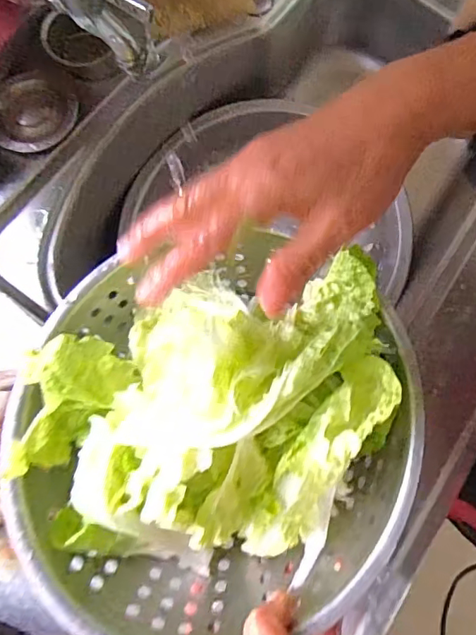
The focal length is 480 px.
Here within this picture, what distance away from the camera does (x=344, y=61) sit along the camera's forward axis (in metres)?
0.627

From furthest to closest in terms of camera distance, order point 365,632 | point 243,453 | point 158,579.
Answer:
point 365,632 → point 158,579 → point 243,453

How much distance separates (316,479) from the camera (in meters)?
0.330

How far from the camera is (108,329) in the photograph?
42.7 centimetres

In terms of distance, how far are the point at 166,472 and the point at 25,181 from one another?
32.1 cm

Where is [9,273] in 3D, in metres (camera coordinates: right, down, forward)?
(-0.245, -0.067, 0.614)

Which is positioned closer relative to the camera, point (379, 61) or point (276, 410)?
point (276, 410)

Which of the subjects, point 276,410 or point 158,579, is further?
point 158,579

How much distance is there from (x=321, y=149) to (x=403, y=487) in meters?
0.249

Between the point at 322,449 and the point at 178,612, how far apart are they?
0.457 ft

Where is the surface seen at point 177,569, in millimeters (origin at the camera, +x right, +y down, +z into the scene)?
(-31, 162, 407)

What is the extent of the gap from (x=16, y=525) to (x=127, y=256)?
7.27 inches

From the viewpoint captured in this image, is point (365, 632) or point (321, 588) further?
point (365, 632)

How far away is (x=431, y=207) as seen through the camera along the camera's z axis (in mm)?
526

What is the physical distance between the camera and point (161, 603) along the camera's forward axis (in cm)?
38.3

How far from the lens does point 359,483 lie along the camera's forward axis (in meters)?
0.392

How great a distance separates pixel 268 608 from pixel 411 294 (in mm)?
301

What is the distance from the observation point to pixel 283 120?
59.6 cm

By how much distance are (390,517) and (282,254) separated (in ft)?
0.685

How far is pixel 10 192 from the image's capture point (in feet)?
1.622

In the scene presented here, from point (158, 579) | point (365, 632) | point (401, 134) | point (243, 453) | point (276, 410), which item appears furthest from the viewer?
point (365, 632)

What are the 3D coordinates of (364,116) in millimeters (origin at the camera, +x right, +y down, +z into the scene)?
(61, -97, 207)

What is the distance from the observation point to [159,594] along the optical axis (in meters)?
0.389
